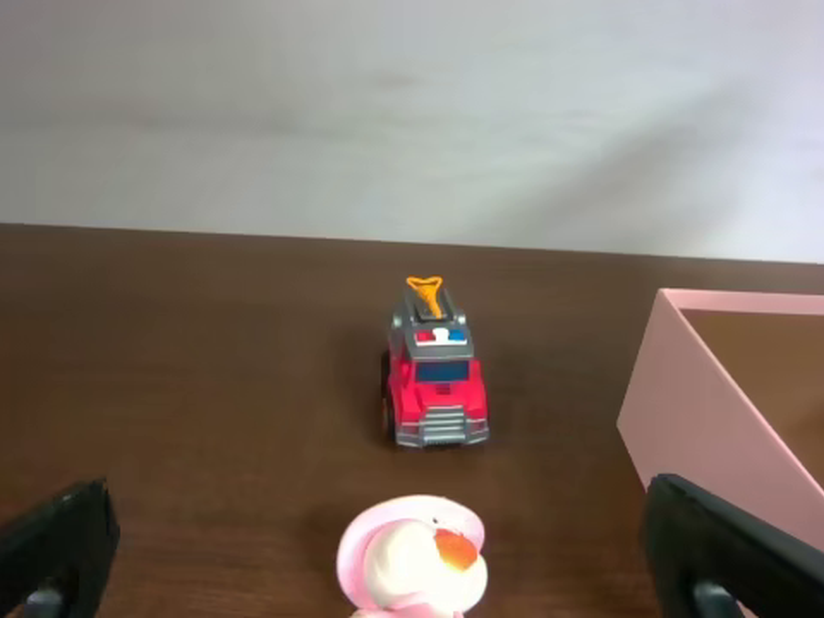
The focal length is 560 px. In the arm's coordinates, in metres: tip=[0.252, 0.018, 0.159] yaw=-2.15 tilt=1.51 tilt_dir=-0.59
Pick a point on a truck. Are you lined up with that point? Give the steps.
Truck: pixel (433, 381)
Going straight down, the gripper lands: below the image
Gap right in the image ≈ 0.035 m
Gap up in the image ≈ 0.204 m
Image right, in the arm's axes = (cos(yaw), sin(yaw)) = (cos(-2.15), sin(-2.15)) = (-0.547, -0.837)
Image up, in the arm's axes = (-sin(yaw), cos(yaw)) = (0.837, -0.547)
Move = gap right × image right + gap up × image up = 0.035 × (-0.547, -0.837) + 0.204 × (0.837, -0.547) = (0.152, -0.141) m
Goal = tip + move = (0.252, 0.018) + (0.152, -0.141) = (0.404, -0.123) m
Length of the move = √(0.152² + (-0.141)²) = 0.207 m
Lined up (within 0.02 m)? 0.207 ≥ 0.02, so no
